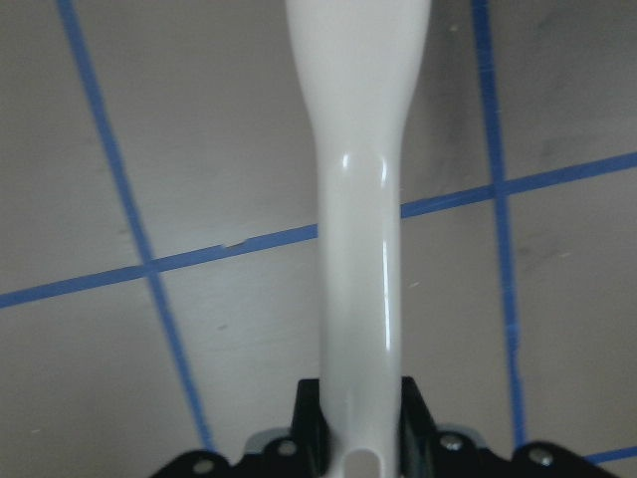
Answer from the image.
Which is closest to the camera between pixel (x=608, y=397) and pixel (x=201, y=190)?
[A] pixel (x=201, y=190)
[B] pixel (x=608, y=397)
A
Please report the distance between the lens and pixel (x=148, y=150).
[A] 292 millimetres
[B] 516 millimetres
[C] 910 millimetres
A
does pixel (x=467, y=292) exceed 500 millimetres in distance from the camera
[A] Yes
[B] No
B
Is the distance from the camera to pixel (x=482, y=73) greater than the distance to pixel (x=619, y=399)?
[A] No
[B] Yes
A
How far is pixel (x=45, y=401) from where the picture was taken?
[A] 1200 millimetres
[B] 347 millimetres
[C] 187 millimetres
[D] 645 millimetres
B
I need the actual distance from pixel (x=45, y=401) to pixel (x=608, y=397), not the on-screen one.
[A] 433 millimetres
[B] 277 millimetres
A
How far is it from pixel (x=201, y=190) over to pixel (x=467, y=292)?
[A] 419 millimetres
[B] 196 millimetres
B
